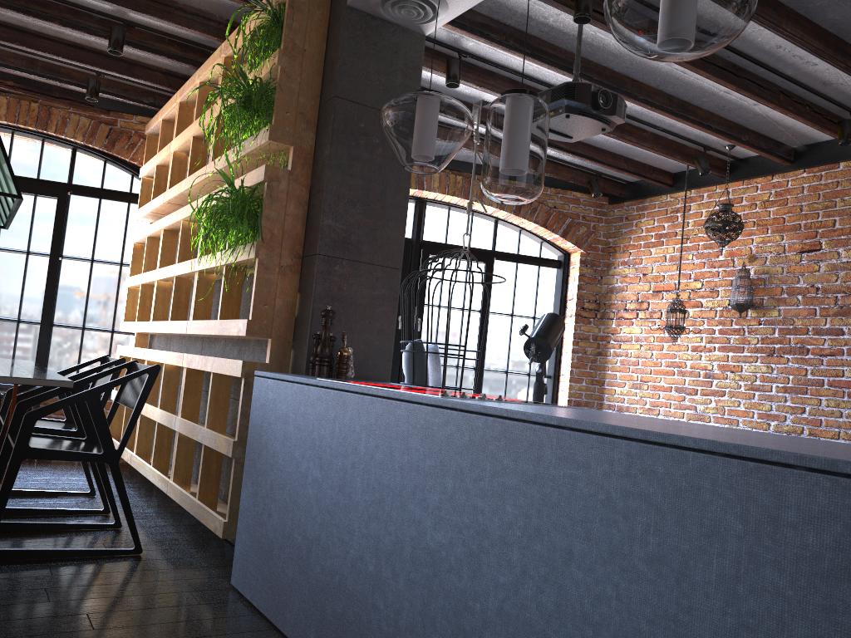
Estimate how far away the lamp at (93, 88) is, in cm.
504.7
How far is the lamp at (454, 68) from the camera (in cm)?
416.4
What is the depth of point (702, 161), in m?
5.268
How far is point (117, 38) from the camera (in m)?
4.162
